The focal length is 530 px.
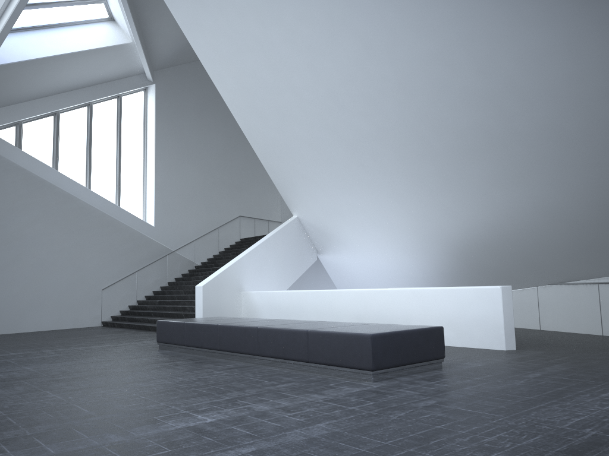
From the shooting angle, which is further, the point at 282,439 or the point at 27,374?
the point at 27,374

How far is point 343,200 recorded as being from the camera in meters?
15.7

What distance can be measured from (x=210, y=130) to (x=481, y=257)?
14684 millimetres

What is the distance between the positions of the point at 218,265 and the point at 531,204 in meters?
13.2

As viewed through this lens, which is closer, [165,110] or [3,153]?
[3,153]

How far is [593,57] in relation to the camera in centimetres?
750

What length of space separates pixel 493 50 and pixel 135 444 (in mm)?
7636

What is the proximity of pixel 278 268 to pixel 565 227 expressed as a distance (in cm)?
910

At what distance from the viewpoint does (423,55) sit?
30.8ft

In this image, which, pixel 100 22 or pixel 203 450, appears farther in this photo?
pixel 100 22

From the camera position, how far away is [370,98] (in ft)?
36.8

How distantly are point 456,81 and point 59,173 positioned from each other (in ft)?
44.8

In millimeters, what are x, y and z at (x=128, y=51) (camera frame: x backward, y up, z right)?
(-18722, 6260, -6238)

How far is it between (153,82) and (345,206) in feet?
34.8

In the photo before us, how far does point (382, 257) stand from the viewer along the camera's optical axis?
1715cm

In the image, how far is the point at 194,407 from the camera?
5147 mm

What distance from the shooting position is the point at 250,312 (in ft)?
48.3

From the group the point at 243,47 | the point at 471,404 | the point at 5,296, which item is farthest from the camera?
the point at 5,296

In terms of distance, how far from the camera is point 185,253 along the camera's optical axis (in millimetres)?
22094

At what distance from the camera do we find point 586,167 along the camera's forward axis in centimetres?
910

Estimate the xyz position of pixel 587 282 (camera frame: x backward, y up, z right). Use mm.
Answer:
(-11492, -1186, 6162)

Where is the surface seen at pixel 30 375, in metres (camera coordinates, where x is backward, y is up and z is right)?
(-7.47, -2.09, -3.88)

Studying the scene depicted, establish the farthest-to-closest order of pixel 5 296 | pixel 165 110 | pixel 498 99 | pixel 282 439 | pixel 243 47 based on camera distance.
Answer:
pixel 165 110
pixel 5 296
pixel 243 47
pixel 498 99
pixel 282 439
